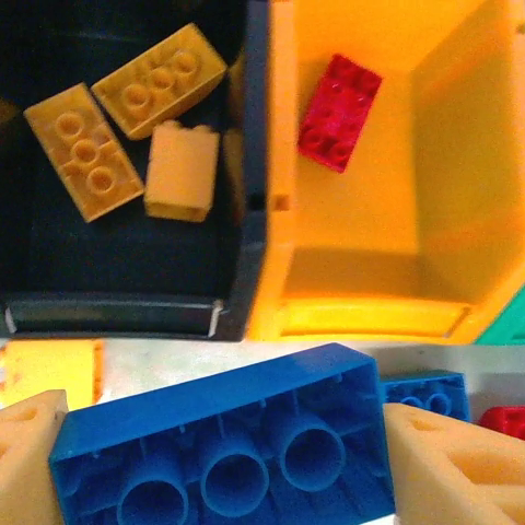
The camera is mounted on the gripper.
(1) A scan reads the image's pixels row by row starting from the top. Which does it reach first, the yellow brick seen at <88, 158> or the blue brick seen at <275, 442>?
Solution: the yellow brick
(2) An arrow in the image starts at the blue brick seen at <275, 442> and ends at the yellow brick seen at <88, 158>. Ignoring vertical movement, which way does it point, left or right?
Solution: left
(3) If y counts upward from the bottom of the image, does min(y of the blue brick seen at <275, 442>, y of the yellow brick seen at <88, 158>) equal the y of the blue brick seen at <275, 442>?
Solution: yes
